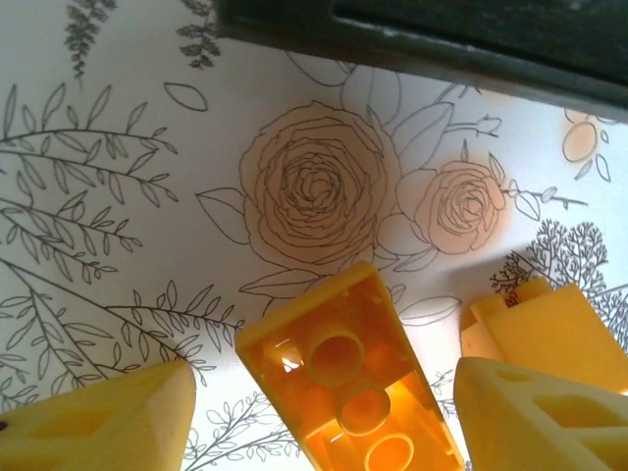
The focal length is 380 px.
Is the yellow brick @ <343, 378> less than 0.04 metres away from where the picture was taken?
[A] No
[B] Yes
A
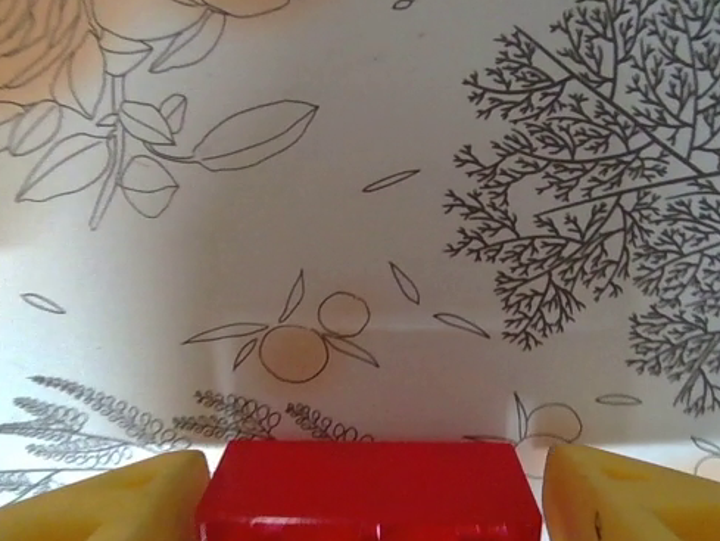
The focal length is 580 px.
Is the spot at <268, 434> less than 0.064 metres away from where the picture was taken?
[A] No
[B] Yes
A
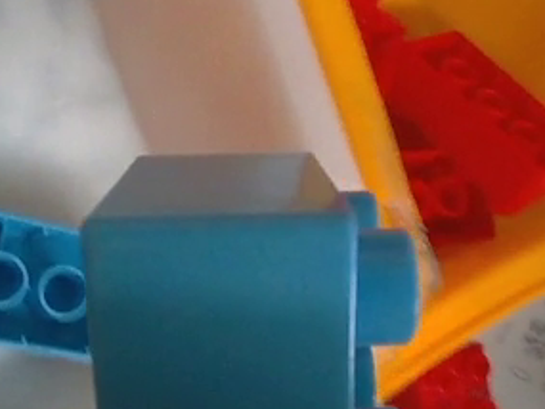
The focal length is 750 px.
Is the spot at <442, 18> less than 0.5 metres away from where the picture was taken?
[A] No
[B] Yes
B
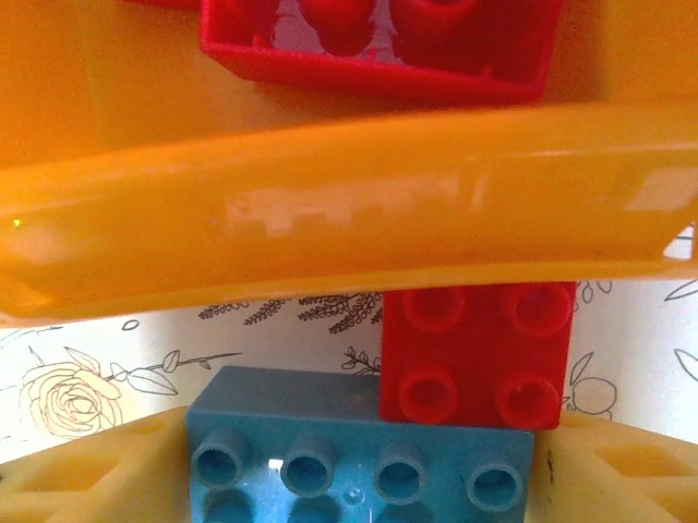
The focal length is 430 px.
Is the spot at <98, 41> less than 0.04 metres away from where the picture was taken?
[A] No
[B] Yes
A
